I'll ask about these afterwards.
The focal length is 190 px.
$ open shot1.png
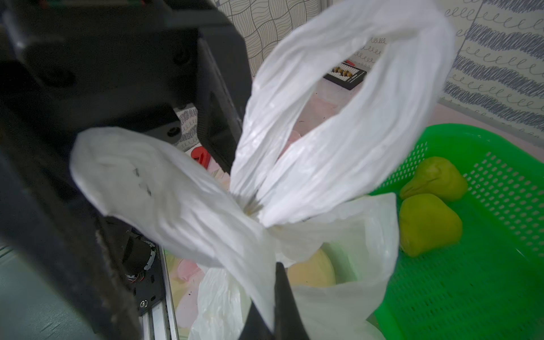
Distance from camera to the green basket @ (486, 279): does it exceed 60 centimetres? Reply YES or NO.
NO
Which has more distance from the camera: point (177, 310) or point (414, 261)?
point (177, 310)
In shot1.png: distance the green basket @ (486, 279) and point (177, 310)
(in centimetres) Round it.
49
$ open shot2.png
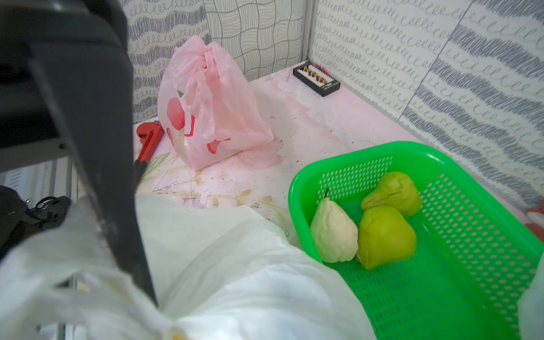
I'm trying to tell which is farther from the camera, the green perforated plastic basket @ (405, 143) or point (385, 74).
point (385, 74)
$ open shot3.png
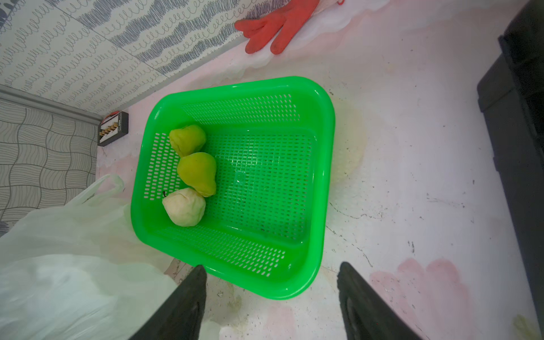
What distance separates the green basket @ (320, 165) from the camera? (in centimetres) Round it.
22
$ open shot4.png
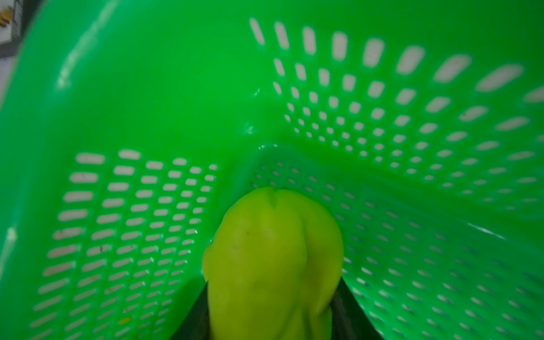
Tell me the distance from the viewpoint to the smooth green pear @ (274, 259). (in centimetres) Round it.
7
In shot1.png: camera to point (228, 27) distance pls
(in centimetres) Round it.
8
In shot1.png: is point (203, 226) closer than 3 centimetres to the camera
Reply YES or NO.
NO
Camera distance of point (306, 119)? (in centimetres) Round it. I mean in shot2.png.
50
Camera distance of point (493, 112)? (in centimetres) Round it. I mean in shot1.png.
40
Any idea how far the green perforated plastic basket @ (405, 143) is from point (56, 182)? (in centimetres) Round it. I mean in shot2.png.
68
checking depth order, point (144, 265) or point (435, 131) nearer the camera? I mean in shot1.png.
point (435, 131)
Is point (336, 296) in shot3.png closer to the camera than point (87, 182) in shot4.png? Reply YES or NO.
NO
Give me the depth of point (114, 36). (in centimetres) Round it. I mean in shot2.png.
6
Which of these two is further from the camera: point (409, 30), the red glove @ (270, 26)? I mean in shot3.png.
red glove @ (270, 26)
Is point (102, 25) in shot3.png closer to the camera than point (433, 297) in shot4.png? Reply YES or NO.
NO
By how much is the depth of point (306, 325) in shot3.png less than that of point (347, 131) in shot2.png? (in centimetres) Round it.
17
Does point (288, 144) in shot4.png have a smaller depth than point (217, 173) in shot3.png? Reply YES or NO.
YES
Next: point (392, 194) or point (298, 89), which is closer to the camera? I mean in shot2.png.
point (392, 194)
